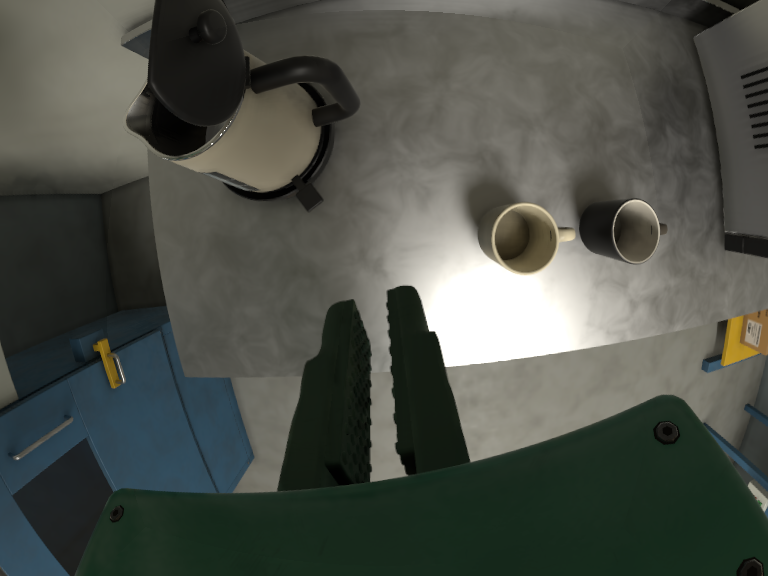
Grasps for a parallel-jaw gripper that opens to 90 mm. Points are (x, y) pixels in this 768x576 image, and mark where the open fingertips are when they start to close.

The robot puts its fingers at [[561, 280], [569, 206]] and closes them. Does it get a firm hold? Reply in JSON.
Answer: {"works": false, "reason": "misses"}

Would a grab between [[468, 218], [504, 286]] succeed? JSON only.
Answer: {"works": false, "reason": "slips"}

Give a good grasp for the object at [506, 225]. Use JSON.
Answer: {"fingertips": [[497, 267], [509, 201]]}

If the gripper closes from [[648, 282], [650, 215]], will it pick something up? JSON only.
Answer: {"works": false, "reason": "slips"}

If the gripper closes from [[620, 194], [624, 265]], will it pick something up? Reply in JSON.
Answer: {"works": true}

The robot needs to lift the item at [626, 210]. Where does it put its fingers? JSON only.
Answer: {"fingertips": [[621, 265], [624, 194]]}

